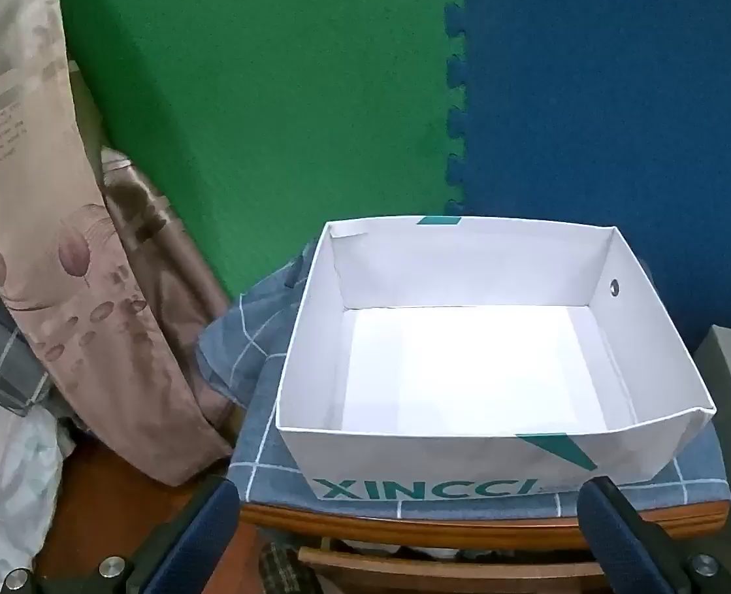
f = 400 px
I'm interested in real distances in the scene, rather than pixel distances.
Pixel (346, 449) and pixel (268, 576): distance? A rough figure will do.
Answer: 583 mm
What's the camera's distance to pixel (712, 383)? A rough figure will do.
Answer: 398 mm
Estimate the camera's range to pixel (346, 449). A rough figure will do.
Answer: 225 mm
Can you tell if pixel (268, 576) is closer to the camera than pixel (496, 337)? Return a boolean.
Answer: False
